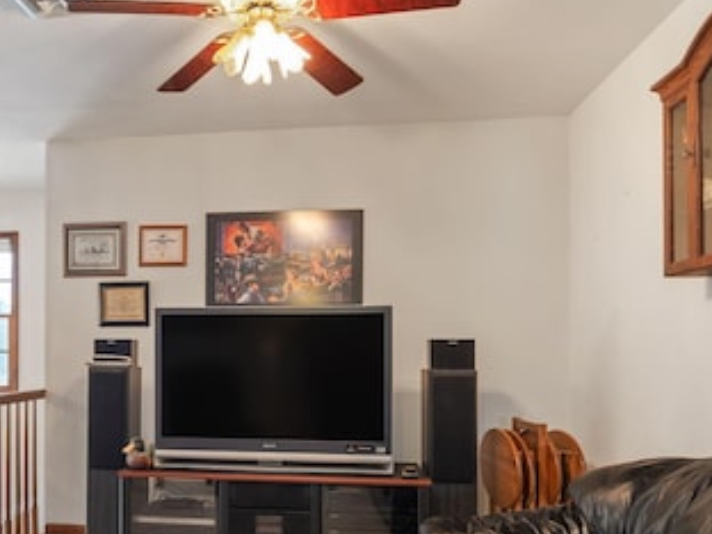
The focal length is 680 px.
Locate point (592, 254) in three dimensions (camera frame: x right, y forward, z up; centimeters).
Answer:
(119, 390, 5)

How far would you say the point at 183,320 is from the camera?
3578 millimetres

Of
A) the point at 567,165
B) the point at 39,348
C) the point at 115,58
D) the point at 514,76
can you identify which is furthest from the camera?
the point at 39,348

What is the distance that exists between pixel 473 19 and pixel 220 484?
2.42m

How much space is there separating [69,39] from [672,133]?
237 cm

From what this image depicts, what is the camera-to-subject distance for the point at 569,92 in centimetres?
388

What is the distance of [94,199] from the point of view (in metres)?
4.13

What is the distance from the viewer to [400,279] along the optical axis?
4.16 m

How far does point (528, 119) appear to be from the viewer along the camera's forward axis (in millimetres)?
4271

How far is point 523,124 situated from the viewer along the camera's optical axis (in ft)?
14.0

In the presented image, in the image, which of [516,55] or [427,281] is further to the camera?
[427,281]

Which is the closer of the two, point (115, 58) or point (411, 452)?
point (115, 58)

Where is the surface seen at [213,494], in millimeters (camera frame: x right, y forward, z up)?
(-749, 3414, -1196)

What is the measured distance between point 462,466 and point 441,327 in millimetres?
891

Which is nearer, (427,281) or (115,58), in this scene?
(115,58)

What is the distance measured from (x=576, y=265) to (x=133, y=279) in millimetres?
2577

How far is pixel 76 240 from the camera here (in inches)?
161

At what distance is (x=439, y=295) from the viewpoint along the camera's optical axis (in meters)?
4.17

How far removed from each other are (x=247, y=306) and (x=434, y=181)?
1370 millimetres

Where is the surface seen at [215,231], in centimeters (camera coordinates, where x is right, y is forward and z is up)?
(-87, 413, 22)

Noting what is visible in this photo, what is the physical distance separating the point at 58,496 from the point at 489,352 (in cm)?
282

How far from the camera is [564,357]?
13.7ft

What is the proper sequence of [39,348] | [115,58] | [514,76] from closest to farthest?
1. [115,58]
2. [514,76]
3. [39,348]
